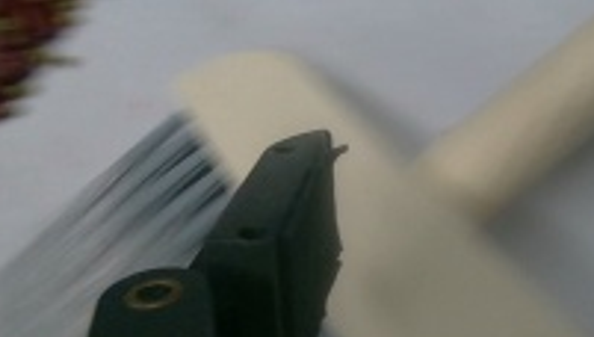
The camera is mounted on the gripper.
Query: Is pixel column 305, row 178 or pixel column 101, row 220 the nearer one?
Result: pixel column 305, row 178
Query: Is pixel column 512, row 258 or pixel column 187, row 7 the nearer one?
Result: pixel column 512, row 258
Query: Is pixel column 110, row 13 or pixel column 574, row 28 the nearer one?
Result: pixel column 574, row 28
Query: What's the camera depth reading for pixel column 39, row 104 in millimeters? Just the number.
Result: 233
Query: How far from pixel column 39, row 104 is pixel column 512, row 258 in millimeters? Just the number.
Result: 165
